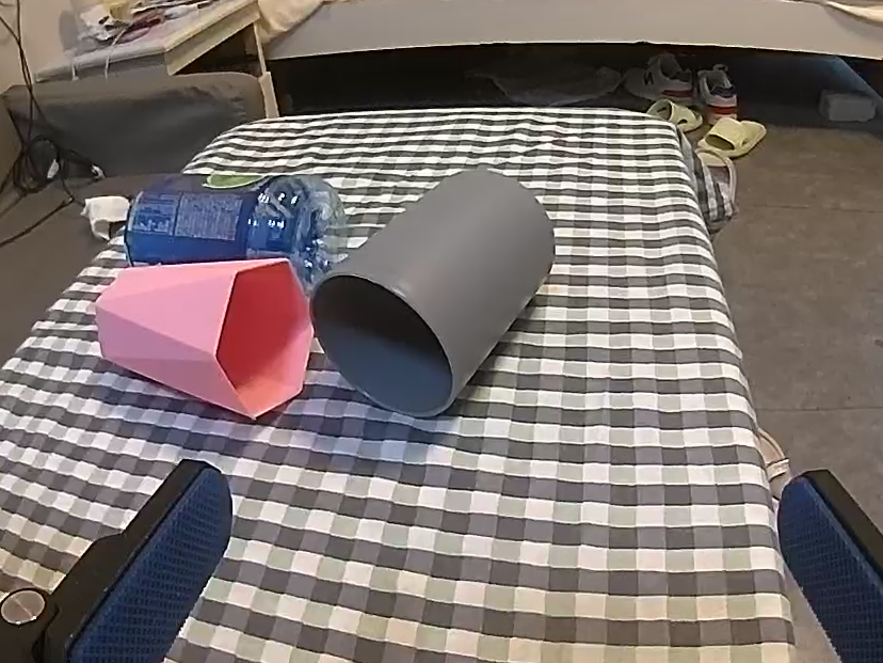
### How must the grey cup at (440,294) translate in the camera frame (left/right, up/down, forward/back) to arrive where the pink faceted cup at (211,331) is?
Left by 9.1cm, down by 1.5cm, back by 0.5cm.

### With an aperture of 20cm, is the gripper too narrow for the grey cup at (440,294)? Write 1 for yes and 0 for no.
0

